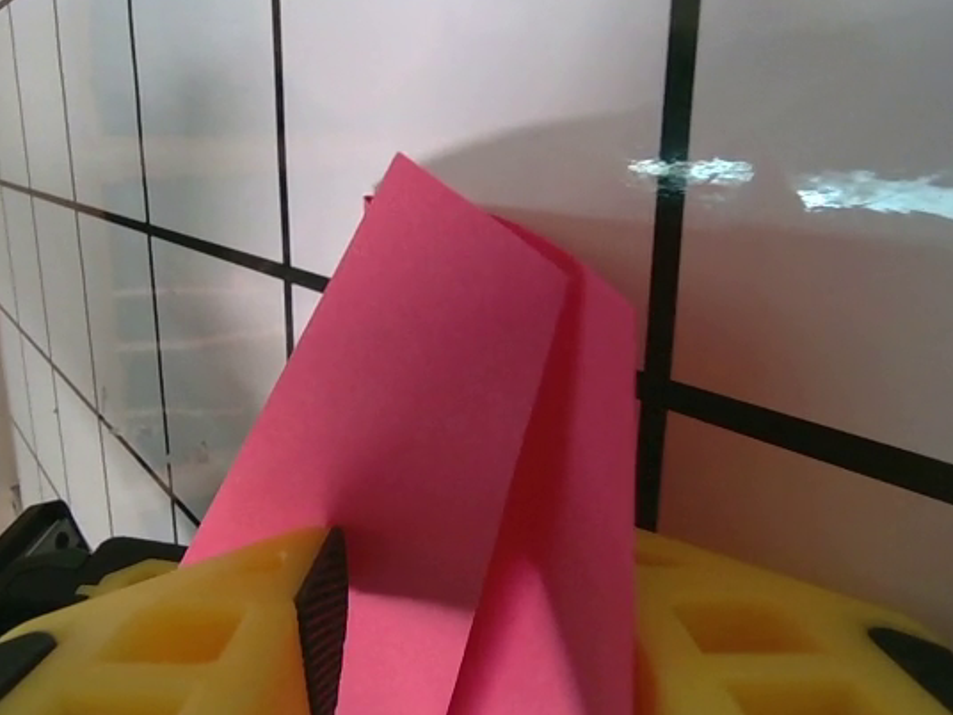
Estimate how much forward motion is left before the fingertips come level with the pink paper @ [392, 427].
0.6 cm

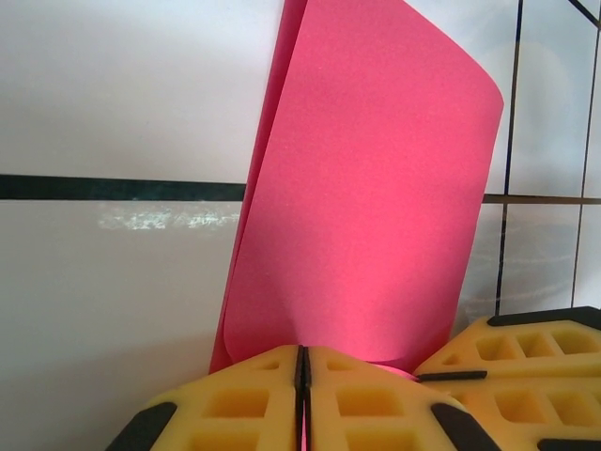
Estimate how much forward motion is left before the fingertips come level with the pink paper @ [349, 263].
1.9 cm

